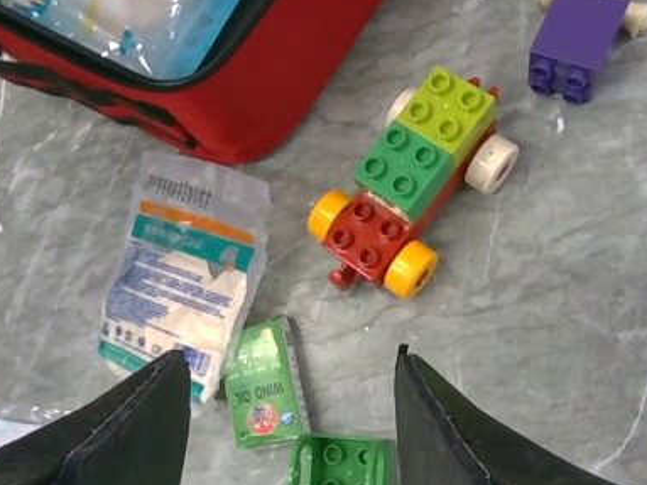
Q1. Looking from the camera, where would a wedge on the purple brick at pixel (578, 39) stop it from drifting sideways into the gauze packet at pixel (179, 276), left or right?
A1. Left.

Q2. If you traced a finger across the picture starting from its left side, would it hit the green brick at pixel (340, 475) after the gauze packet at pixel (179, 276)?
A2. Yes.

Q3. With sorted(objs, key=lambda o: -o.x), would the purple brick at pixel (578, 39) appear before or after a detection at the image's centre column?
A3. Before.

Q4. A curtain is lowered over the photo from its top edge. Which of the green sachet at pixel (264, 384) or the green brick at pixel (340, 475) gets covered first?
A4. The green sachet.

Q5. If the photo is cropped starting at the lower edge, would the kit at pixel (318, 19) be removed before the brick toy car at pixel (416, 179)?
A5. No.

